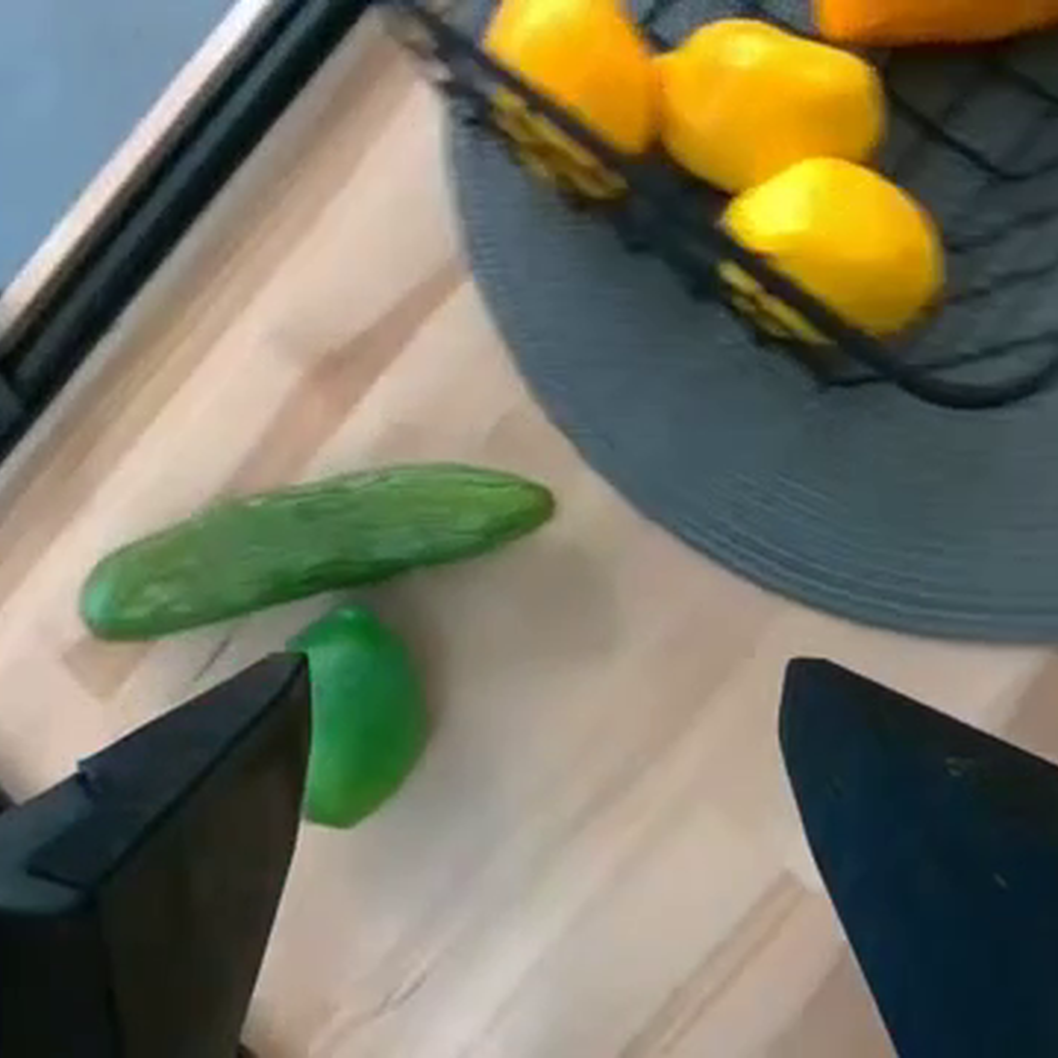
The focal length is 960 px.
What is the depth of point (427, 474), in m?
0.298
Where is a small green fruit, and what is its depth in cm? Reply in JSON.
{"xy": [362, 715], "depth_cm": 29.0}
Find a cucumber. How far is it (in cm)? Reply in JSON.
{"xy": [315, 551], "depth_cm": 30.2}
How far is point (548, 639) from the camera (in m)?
0.321
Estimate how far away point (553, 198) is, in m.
0.331
